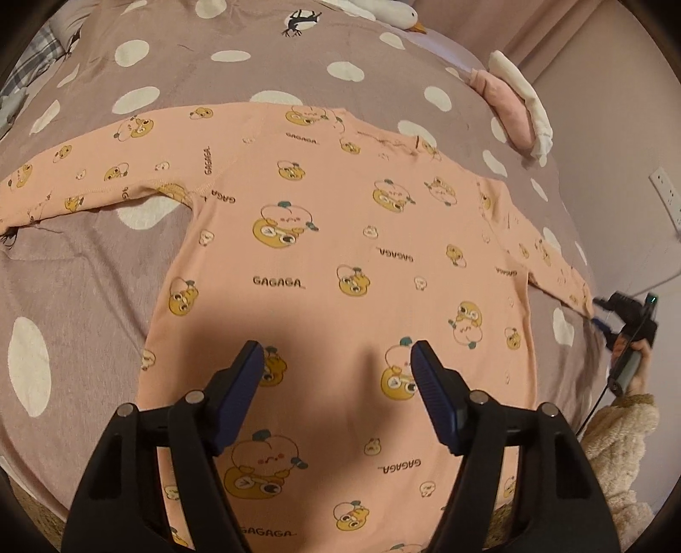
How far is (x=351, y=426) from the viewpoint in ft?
0.471

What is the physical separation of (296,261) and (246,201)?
0.207ft

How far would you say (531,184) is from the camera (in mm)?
463

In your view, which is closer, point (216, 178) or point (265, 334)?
point (265, 334)

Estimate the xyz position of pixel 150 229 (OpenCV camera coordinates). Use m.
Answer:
(-0.137, -0.035, 0.150)

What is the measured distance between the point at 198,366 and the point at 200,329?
0.021 m

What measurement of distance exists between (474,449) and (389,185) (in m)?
0.244

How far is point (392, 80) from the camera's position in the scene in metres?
0.386

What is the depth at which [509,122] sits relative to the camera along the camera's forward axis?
45.0cm

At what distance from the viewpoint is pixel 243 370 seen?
87 millimetres

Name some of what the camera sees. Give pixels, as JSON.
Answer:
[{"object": "fluffy sleeve", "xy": [619, 451]}]

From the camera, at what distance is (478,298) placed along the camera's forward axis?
0.232 meters

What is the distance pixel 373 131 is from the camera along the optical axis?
290mm

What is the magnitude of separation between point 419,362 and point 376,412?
0.069 meters

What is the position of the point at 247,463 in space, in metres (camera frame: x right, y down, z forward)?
(-0.052, 0.102, 0.110)

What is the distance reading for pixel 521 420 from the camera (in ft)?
0.204

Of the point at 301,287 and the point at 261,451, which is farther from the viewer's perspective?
the point at 301,287

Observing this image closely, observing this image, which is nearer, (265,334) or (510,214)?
(265,334)
